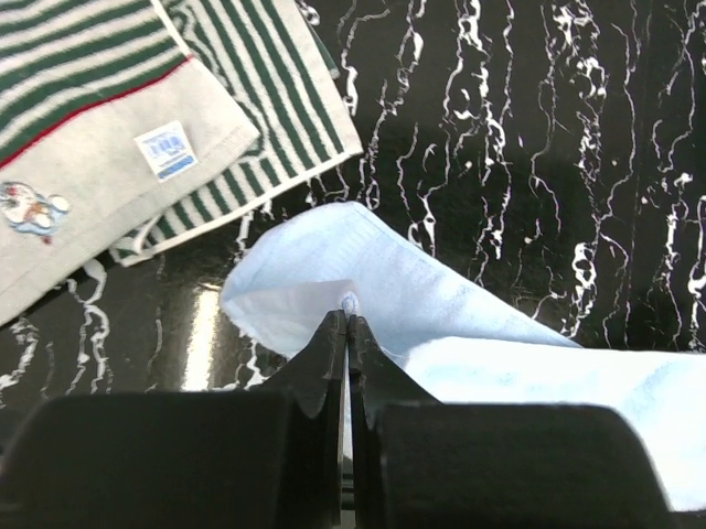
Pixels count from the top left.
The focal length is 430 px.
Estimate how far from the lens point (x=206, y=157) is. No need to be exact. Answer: about 35 cm
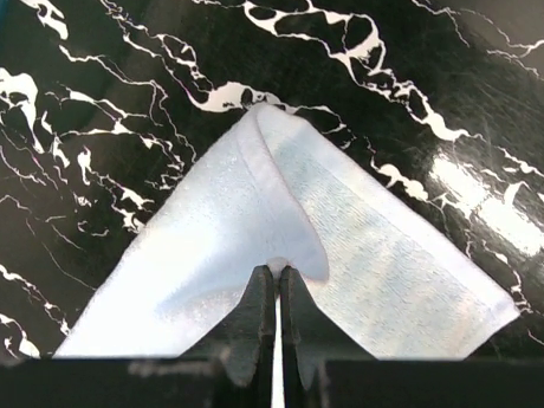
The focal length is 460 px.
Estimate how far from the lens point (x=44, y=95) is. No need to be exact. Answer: about 29 cm
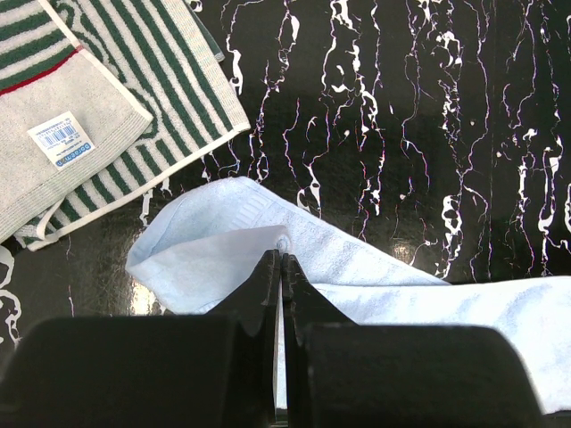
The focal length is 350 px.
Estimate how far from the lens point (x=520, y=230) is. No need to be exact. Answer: about 40 cm
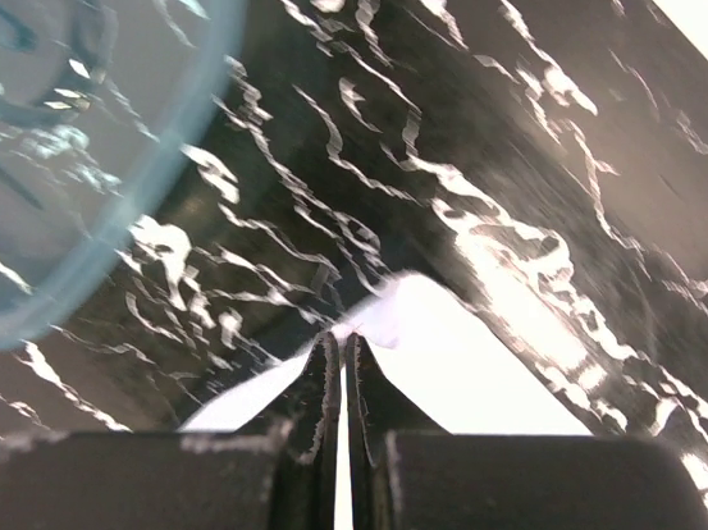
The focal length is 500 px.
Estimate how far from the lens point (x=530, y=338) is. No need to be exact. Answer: about 27 cm
